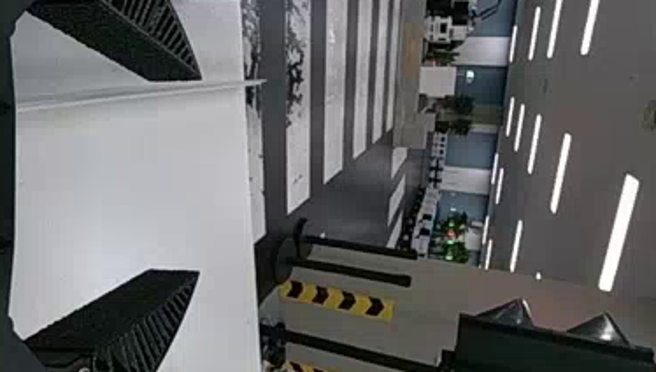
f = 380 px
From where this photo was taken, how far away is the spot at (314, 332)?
2.68 m
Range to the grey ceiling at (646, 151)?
3.28 m
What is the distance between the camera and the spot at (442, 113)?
13.53 m
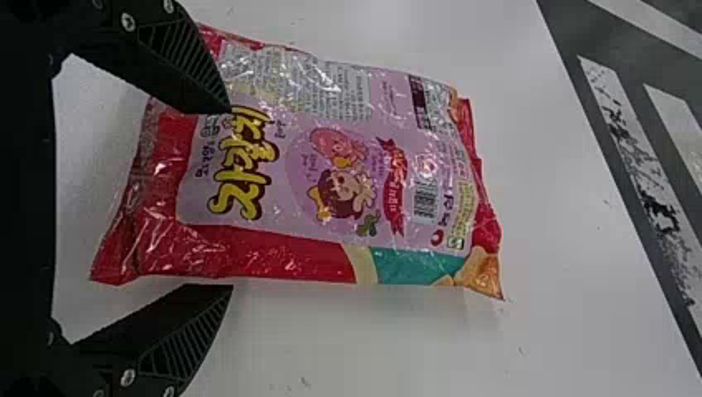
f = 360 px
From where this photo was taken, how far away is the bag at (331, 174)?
0.20 m
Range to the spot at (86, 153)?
0.20 m
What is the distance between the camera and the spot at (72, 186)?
0.19 m
